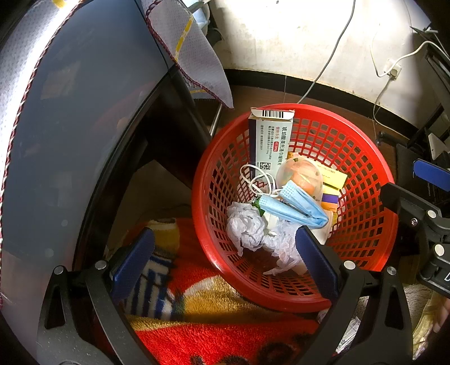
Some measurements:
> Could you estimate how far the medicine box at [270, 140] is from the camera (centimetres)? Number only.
18
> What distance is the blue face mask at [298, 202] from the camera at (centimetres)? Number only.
17
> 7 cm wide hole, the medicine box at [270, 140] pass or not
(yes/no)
yes
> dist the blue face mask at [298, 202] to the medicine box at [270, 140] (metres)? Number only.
0.07
